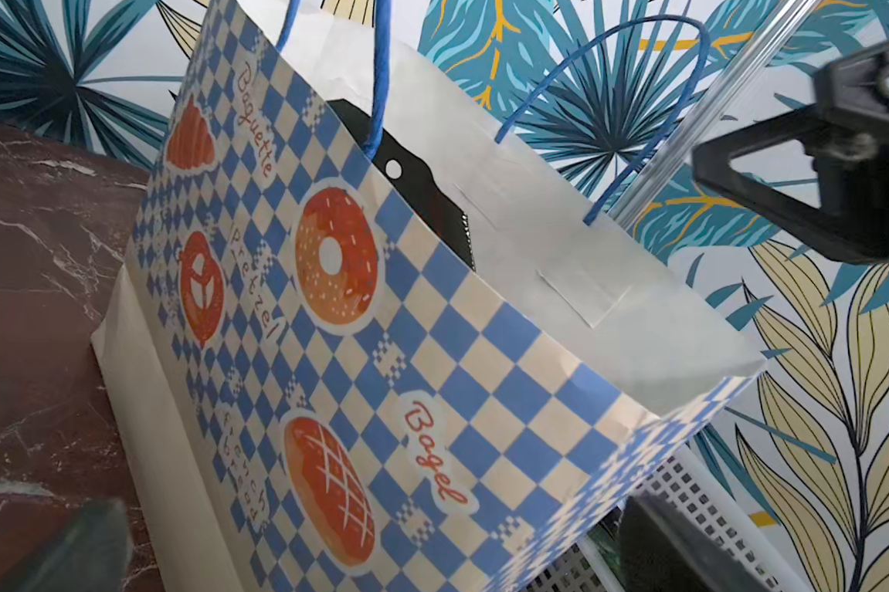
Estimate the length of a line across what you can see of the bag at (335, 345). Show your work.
True size ~ 31.7 cm
Endpoints: (155, 550), (517, 140)
Apparent size = sqrt((517 - 155)**2 + (550 - 140)**2) = 547 px
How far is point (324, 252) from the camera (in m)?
0.18
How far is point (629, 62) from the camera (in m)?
0.80
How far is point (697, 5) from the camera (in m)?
0.79
